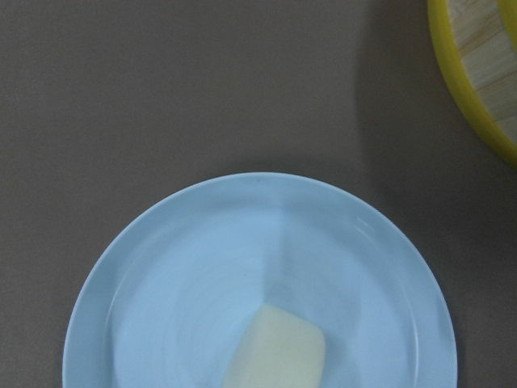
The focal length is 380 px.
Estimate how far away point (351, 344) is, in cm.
19.3
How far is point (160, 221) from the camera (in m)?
0.183
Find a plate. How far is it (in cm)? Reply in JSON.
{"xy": [170, 299], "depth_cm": 19.2}
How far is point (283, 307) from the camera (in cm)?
19.5
